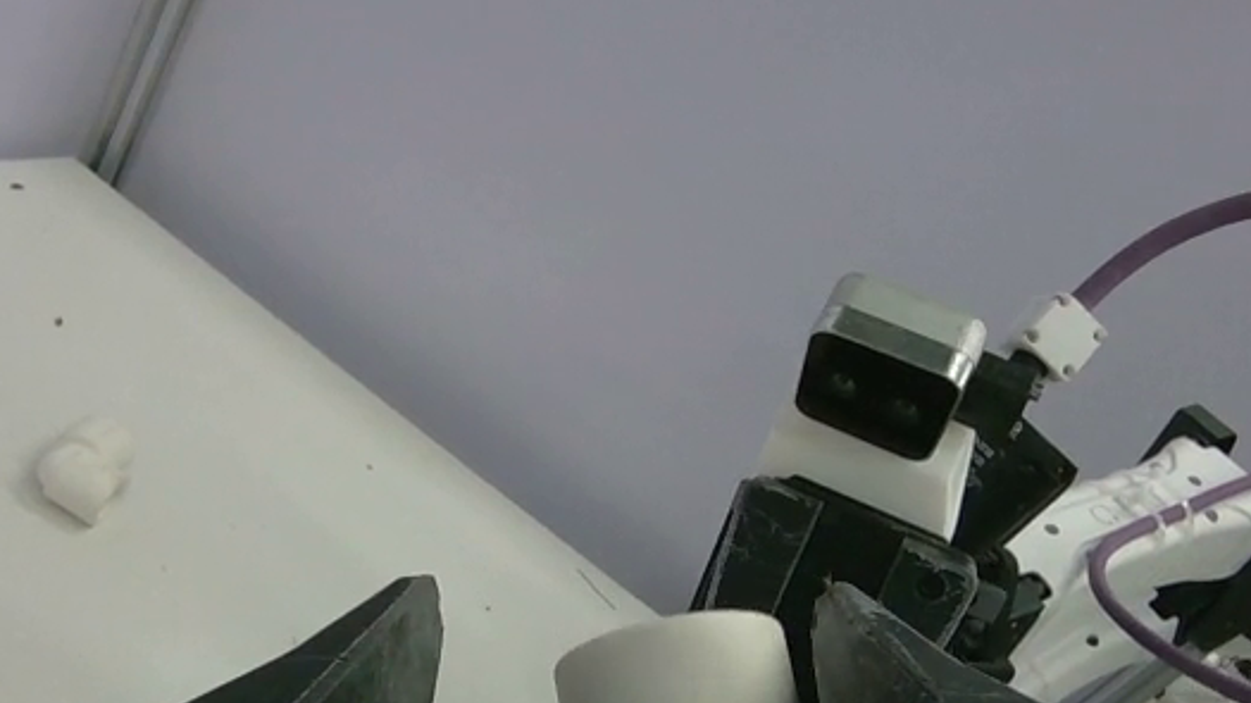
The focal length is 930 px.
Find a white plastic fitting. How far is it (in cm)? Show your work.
Location: (86, 468)
Opposite edges: (57, 506), (118, 424)
Size in pixels = √((118 − 57)² + (506 − 424)²) = 102 px
Actual size ≈ 5.9 cm
Depth = focal length × actual size ÷ size in pixels = 930 × 5.9 ÷ 102 = 53.8 cm
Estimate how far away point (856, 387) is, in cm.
25.1
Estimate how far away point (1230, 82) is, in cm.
64.4
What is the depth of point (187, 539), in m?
0.571
